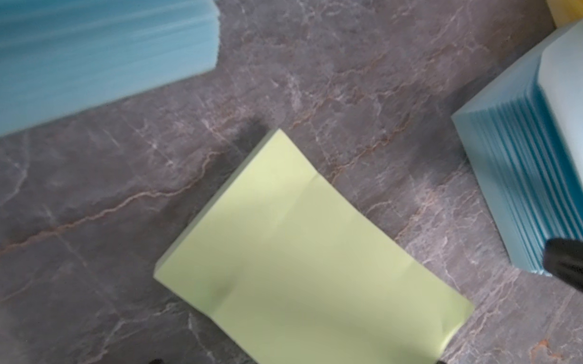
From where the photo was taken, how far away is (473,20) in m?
0.132

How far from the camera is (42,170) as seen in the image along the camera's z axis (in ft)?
0.270

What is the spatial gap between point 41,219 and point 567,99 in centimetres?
18.6

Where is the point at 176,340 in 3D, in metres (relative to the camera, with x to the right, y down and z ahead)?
(-0.035, 0.045, 0.094)

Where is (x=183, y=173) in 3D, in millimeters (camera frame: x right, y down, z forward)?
(-32, -2, 94)

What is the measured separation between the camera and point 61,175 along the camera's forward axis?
84 millimetres

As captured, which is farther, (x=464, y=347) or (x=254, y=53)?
(x=464, y=347)

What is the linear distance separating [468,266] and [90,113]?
5.89 inches

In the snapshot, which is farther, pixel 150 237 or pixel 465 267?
pixel 465 267

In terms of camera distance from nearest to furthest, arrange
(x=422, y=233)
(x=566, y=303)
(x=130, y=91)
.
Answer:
(x=130, y=91) → (x=422, y=233) → (x=566, y=303)

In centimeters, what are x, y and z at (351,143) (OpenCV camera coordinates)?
(2.2, -1.2, 11.4)

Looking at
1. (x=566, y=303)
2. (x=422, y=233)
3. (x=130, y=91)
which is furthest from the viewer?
(x=566, y=303)

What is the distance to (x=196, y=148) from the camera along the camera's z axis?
9.6 cm

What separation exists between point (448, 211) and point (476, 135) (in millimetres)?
30

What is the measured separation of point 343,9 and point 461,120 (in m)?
0.061

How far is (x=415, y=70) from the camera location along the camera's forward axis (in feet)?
0.404

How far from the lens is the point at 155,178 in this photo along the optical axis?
9.2cm

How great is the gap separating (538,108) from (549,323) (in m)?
0.114

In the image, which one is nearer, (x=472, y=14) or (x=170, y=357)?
(x=170, y=357)

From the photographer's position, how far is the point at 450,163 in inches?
5.16

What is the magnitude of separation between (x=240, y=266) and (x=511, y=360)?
0.483ft

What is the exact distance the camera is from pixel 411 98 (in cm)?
12.3

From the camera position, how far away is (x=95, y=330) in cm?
8.7
